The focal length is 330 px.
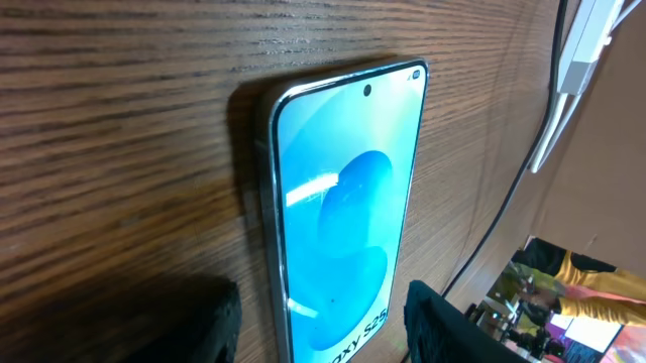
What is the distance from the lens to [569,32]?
0.29 m

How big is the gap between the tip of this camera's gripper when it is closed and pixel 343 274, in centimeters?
2.5

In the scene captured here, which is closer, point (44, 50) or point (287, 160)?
point (44, 50)

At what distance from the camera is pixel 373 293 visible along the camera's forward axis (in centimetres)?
14.8

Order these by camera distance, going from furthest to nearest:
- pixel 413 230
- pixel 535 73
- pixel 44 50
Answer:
pixel 535 73, pixel 413 230, pixel 44 50

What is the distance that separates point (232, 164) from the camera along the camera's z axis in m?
0.08

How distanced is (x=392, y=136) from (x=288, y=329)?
72 millimetres

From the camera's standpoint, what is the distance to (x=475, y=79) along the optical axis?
6.82 inches

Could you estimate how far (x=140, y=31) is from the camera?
56 millimetres

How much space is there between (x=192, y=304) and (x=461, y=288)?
35.4 cm

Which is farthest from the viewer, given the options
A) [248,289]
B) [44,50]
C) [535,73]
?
[535,73]

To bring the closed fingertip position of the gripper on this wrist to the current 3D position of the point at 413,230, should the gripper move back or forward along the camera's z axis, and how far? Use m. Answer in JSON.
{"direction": "forward", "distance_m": 0.092}

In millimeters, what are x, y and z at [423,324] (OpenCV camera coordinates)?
(24, 34, 78)

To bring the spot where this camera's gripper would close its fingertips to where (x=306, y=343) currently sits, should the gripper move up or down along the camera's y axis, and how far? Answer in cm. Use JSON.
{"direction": "down", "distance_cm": 2.5}

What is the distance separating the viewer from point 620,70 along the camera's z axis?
588 millimetres

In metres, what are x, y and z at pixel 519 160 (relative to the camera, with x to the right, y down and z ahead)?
(0.208, -0.023, 0.346)

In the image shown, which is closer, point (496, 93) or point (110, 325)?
point (110, 325)

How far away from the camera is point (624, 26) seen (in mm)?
566

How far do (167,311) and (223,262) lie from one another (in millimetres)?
17

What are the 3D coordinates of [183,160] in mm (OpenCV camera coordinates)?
(-30, -5, 70)

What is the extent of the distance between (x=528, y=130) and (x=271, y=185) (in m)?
0.33

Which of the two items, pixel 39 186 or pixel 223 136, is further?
pixel 223 136

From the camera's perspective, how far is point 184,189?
0.237 feet

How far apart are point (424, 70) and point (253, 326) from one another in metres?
0.10

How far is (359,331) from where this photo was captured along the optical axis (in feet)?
0.50

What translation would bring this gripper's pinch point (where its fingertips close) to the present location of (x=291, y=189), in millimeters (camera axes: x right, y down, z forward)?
(-7, -32, -13)
